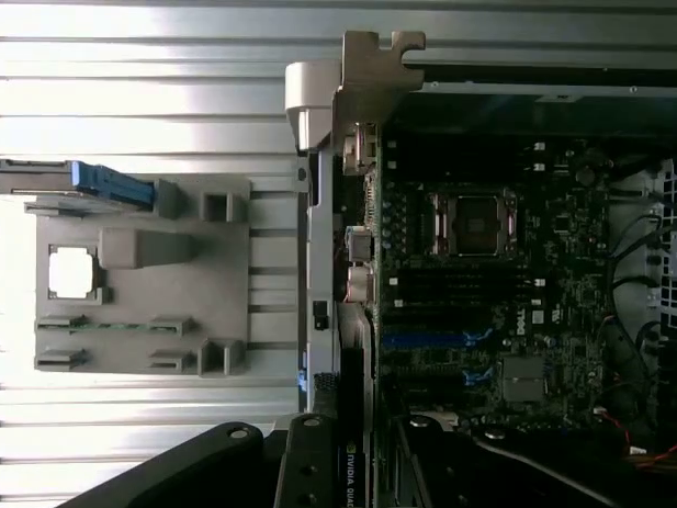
The distance from the camera to pixel (x=169, y=140) is 45.0 centimeters.
The distance between the lens and pixel (x=148, y=260) is 33.1 centimeters.
Given pixel (x=17, y=109) and pixel (x=124, y=236), the farther one from the lens is pixel (x=17, y=109).
Pixel (x=17, y=109) and pixel (x=148, y=260) sit about 27.3 centimeters from each other.
The depth of pixel (x=493, y=303) is 44.1 centimeters.
From the viewpoint of this photo, pixel (x=589, y=247) is 44.6 centimeters away.
The distance of pixel (x=124, y=236) from pixel (x=67, y=211) is about 15.3 centimeters.
